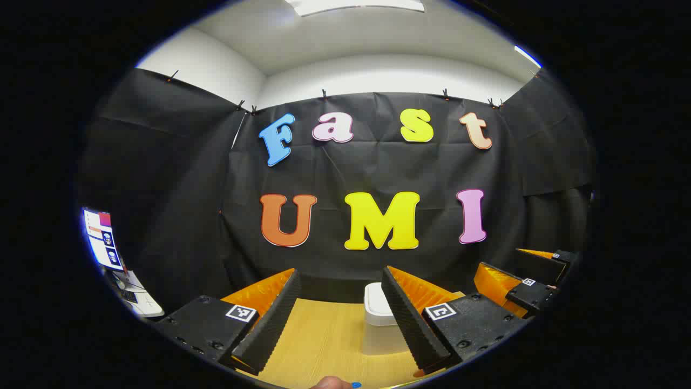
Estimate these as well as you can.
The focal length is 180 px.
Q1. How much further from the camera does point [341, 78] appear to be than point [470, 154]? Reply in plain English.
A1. From the camera, point [341, 78] is more distant than point [470, 154] by 48.9 centimetres.

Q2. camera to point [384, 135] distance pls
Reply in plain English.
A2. The distance from the camera to point [384, 135] is 81.8 centimetres.

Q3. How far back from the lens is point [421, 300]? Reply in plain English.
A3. In camera coordinates, point [421, 300] has a depth of 8.1 centimetres.

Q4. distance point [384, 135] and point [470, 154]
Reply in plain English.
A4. The distance of point [384, 135] from point [470, 154] is about 47.5 centimetres.

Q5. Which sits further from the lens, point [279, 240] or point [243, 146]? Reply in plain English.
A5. Between point [243, 146] and point [279, 240], the more distant from the lens is point [243, 146].

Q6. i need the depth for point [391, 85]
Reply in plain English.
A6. The estimated depth of point [391, 85] from the camera is 104.6 centimetres.

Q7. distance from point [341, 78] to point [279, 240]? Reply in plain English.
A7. The actual distance between point [341, 78] and point [279, 240] is close to 151.8 centimetres.

